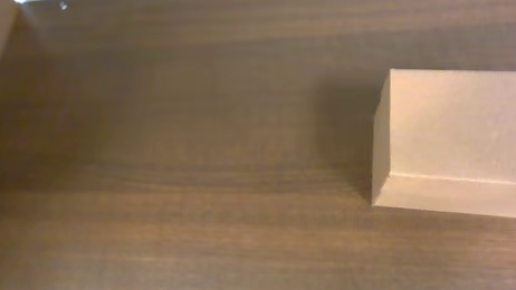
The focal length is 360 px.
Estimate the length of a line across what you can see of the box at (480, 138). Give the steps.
Physical size: about 15.9 cm
Endpoints: (479, 213), (481, 72)
Size in the image = sqrt((481 - 479)^2 + (213 - 72)^2) = 141 px
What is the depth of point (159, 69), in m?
0.607
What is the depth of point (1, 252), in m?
0.525
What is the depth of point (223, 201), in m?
0.498
